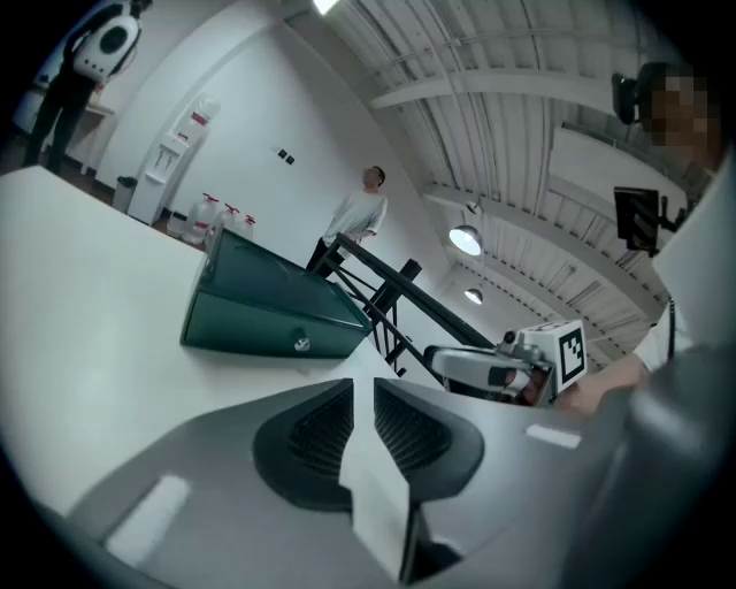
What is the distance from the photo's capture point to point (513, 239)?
2.330 metres

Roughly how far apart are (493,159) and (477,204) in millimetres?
587

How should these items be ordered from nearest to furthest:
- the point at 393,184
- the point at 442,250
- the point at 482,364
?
the point at 482,364
the point at 393,184
the point at 442,250

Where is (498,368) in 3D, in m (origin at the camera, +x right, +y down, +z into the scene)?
(0.126, 0.072, 0.136)

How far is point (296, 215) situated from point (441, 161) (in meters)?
2.261

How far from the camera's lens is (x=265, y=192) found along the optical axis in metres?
1.749

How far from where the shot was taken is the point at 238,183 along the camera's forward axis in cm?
151.5

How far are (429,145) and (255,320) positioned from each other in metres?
2.998

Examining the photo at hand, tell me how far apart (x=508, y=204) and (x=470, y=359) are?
2.832 meters

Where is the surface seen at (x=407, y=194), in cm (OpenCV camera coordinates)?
(68.4, -169.7, 270.1)

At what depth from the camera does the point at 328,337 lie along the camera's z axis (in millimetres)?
223

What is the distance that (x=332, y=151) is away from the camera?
6.050ft

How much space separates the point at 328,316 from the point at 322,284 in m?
0.111

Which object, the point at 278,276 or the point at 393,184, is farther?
the point at 393,184

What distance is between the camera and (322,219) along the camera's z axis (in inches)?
90.68

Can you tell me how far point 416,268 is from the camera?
184.7 centimetres

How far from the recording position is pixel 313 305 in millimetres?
219

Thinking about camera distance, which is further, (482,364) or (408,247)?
(408,247)

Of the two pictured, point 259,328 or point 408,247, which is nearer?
point 259,328

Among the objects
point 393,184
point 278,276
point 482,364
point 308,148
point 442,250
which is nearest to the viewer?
point 482,364

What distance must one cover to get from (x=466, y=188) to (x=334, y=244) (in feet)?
7.910

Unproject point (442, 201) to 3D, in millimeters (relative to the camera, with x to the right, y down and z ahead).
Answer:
(1243, -1539, 2572)

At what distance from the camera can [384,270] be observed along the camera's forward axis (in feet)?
2.924
